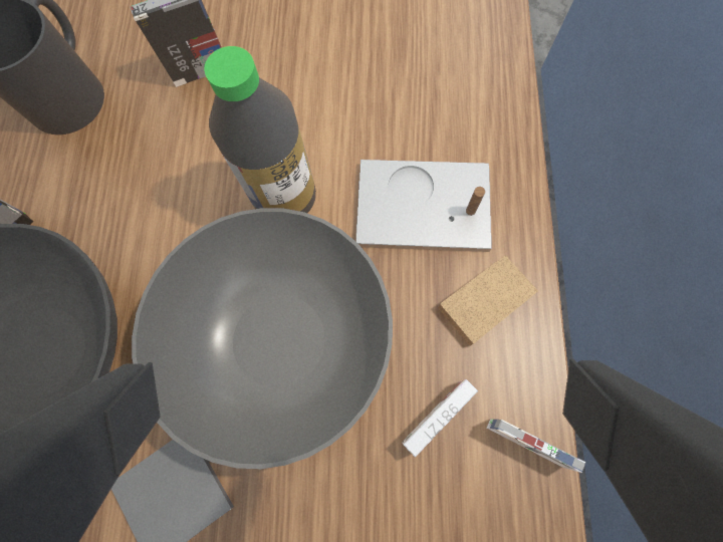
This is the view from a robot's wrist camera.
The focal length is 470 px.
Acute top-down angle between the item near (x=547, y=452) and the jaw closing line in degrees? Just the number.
28
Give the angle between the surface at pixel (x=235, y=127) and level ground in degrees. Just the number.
63
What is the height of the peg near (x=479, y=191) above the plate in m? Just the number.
0.039
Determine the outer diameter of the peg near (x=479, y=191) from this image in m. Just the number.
0.009
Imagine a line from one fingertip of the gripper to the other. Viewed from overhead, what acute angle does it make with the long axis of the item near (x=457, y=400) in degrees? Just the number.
43
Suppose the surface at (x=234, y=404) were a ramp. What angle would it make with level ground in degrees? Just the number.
40
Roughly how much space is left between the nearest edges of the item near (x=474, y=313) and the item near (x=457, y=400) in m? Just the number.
0.031
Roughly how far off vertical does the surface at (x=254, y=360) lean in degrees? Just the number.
90
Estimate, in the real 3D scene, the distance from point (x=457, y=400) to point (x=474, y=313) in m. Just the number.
0.076
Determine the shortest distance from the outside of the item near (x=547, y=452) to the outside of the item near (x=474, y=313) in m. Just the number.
0.060
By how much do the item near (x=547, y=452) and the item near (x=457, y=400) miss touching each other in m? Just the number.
0.025
